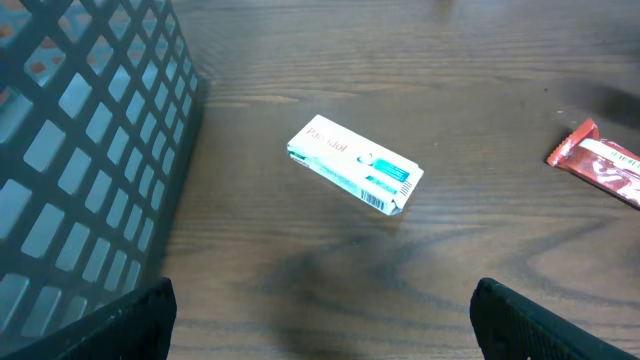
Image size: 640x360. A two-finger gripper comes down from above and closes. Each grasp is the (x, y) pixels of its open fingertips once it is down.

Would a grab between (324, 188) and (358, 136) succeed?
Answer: Yes

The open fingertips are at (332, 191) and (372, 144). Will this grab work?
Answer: Yes

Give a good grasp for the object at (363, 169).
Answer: [[307, 181], [357, 132]]

